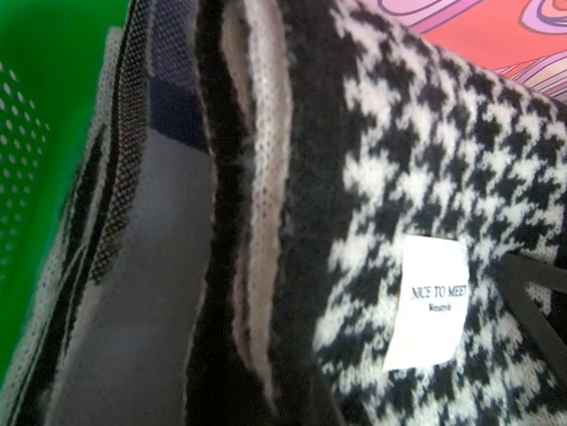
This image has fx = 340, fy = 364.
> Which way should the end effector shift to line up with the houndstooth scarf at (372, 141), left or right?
right
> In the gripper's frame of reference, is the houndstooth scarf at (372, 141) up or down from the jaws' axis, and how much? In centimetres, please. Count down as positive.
-5.6
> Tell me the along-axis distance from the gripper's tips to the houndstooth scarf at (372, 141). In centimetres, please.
2.5
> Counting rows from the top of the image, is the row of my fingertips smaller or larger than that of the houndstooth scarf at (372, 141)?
larger
